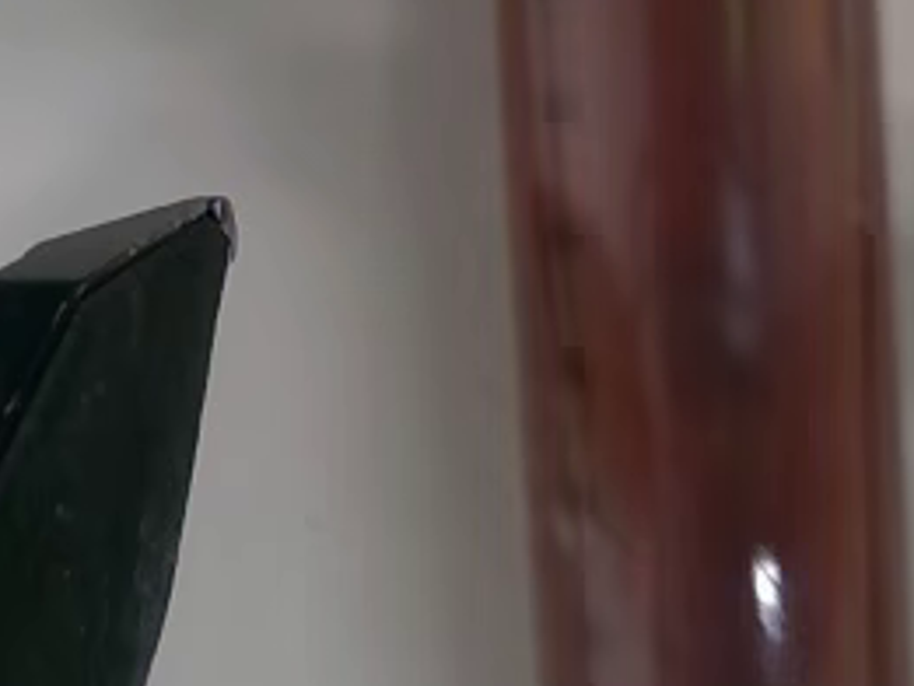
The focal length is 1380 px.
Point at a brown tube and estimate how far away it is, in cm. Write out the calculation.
Location: (709, 390)
Edges: (515, 287), (886, 282)
Span in the image = √((886 − 515)² + (287 − 282)²) = 371 px
Physical span ≈ 2.7 cm
Depth = focal length × physical span ÷ span in the image = 1380 × 2.7 ÷ 371 = 10.0 cm
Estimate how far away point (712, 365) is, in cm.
9.4
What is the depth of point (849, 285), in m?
0.096
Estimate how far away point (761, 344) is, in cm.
9.4
